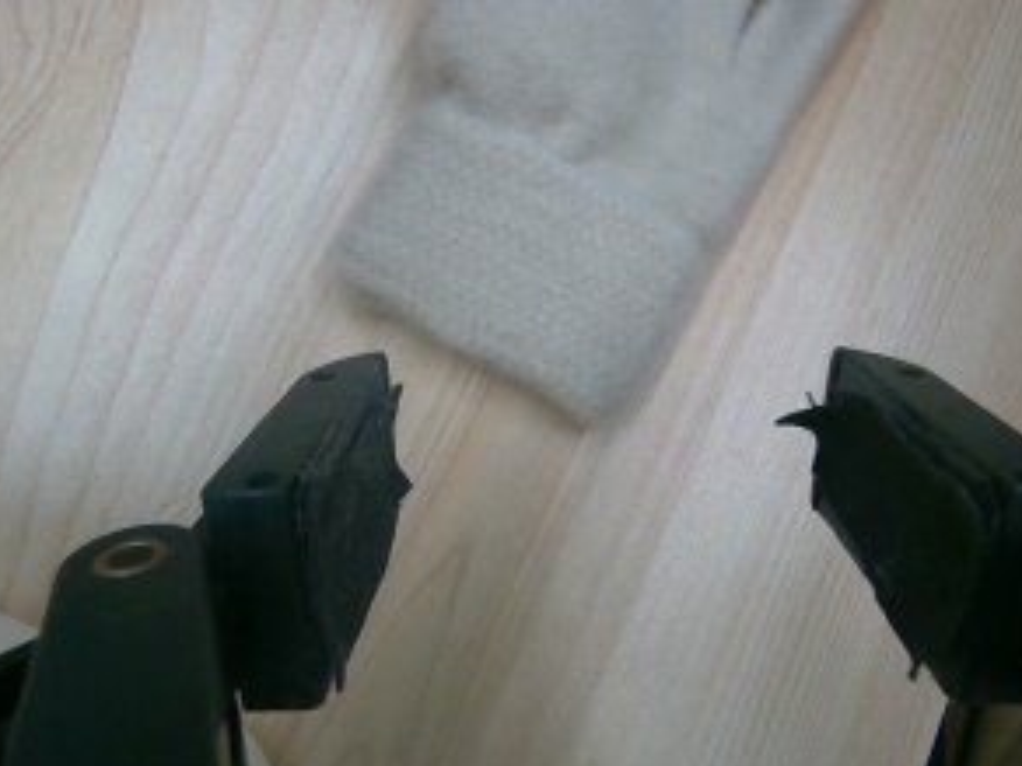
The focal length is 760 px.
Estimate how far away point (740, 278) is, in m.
0.196
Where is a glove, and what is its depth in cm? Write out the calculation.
Location: (544, 225)
Edge pixels: (420, 47), (736, 220)
Apparent size = sqrt((736 - 420)**2 + (220 - 47)**2) = 360 px
Real size ~ 8.7 cm
Depth = focal length * real size / apparent size = 760 * 8.7 / 360 = 18.4 cm
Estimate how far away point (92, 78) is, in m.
0.182
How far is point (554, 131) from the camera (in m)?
0.174
